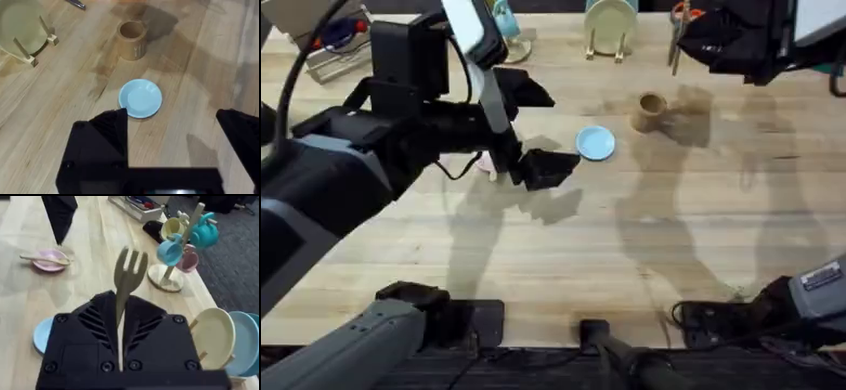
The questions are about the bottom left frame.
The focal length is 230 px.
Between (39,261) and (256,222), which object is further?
(256,222)

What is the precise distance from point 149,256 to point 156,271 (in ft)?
0.255

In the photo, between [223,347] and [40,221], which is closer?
[223,347]

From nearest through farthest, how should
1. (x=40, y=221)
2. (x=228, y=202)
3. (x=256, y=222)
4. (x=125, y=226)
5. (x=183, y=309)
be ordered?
(x=183, y=309) → (x=40, y=221) → (x=125, y=226) → (x=228, y=202) → (x=256, y=222)

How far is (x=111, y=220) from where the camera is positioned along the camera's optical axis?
753mm

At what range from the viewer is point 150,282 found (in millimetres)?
583

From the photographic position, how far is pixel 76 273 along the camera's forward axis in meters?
0.528

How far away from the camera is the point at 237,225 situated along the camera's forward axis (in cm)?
345.1

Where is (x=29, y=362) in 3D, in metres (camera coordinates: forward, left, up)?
(0.353, 0.156, -0.108)

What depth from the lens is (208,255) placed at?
2531 millimetres

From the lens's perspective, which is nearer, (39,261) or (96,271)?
(39,261)

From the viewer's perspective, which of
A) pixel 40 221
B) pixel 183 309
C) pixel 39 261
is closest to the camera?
pixel 39 261

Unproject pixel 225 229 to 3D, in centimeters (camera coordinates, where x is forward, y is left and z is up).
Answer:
(317.9, -129.6, 86.2)

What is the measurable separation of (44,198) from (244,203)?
4.119 m

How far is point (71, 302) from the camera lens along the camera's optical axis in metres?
0.463

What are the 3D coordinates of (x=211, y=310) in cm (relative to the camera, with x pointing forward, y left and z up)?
(42.8, -14.9, -3.1)

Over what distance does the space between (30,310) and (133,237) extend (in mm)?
410

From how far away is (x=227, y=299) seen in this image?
2.059 meters

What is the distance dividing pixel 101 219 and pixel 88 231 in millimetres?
97

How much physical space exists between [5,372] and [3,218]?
1.425 feet

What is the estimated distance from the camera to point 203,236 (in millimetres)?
477

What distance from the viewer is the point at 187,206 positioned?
3.104 metres

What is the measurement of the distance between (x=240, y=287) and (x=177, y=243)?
2.003 meters
